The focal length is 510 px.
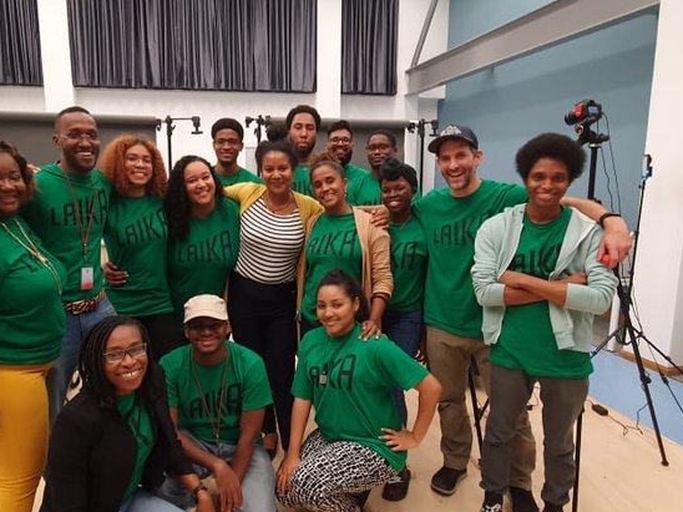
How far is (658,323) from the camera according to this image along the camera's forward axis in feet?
12.6

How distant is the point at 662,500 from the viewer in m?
2.26

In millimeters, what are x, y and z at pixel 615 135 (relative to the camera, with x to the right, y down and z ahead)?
(2474, -1110, 5012)

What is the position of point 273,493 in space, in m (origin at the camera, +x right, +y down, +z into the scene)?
(-0.25, 0.84, 1.78)

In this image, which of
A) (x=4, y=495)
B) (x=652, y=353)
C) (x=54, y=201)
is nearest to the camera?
(x=4, y=495)

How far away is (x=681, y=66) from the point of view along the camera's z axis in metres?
3.68

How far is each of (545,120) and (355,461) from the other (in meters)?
5.15

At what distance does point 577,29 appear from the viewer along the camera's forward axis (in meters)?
4.78

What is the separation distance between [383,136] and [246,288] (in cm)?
130

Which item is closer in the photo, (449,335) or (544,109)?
(449,335)

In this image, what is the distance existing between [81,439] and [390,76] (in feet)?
23.1

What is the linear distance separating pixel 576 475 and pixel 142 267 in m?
1.74

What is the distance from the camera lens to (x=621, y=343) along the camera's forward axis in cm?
406

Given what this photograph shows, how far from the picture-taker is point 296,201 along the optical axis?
2.13 metres

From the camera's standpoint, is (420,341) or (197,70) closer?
(420,341)

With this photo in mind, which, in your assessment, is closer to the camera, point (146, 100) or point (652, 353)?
point (652, 353)

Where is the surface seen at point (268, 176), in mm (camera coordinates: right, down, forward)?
(-298, -314, 1992)

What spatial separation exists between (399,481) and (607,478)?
0.97 m

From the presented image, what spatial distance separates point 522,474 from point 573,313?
0.73 m

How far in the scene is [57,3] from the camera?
595 centimetres

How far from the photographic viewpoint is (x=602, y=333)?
4.66 m

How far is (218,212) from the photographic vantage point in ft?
6.63

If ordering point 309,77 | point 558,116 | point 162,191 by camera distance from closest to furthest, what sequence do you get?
1. point 162,191
2. point 558,116
3. point 309,77
